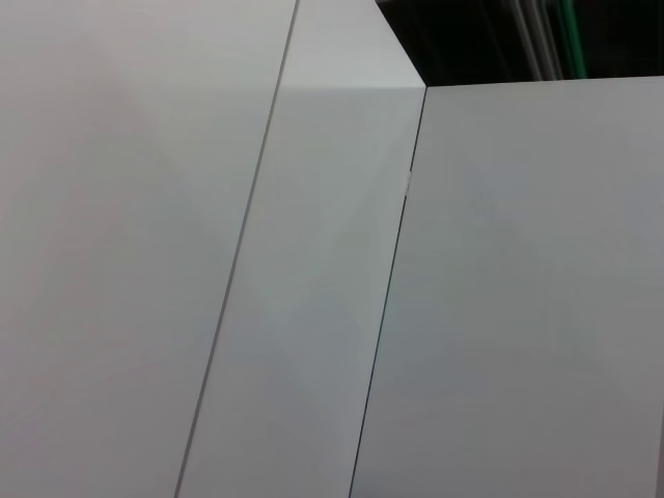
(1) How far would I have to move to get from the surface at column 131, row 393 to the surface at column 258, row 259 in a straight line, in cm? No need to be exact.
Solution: About 21 centimeters.
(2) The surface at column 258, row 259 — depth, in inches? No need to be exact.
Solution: About 26 inches.
